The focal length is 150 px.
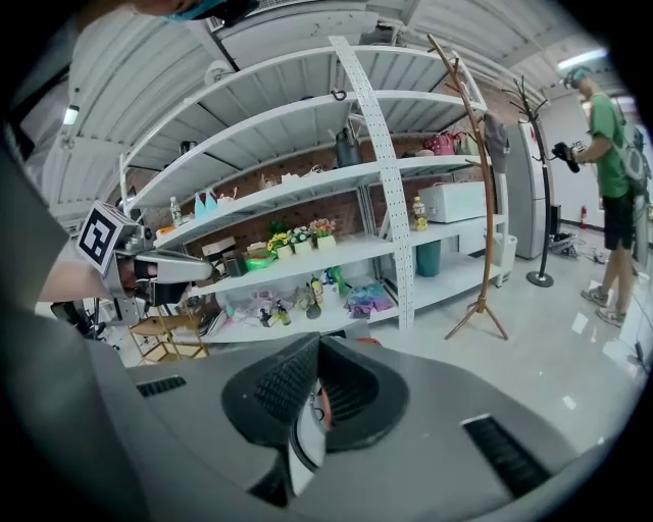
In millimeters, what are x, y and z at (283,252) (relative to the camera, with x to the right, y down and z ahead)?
(-288, -59, 1076)

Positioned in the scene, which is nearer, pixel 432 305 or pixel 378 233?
pixel 432 305

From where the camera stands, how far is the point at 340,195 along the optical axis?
1.328m

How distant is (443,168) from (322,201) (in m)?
1.115

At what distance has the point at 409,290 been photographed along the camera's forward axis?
0.857 meters

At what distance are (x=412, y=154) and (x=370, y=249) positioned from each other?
0.589 m

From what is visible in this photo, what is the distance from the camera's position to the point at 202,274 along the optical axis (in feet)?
0.620

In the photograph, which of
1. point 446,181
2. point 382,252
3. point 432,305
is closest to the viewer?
point 382,252

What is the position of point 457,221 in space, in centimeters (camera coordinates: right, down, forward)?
(90.7, -26.4, 83.6)

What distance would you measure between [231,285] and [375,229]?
120.9 cm

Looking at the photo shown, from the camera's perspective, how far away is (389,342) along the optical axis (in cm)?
87.5

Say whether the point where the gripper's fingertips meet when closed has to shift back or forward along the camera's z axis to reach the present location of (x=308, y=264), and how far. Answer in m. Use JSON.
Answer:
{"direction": "forward", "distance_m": 0.716}

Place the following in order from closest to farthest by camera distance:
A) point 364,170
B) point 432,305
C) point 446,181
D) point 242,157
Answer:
point 364,170 < point 242,157 < point 432,305 < point 446,181

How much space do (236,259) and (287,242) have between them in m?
0.360

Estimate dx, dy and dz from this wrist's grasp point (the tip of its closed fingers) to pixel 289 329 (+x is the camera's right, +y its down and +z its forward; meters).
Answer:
(-0.223, 0.413, 0.867)

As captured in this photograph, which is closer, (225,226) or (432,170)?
(432,170)

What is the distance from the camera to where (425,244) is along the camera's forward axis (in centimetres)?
100.6

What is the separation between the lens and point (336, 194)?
1324 millimetres

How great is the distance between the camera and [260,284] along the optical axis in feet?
5.104

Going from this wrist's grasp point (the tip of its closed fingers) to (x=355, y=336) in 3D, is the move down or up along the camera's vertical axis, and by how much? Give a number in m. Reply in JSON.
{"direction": "down", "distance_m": 0.246}

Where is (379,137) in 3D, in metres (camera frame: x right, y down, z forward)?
(0.277, -0.618, 0.626)

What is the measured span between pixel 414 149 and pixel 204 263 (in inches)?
70.36

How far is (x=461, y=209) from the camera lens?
0.789m

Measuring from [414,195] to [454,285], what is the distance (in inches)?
35.09

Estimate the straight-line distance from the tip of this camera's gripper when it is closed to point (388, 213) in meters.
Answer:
0.786

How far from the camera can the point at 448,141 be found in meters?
0.701

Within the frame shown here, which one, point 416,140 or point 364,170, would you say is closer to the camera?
point 364,170
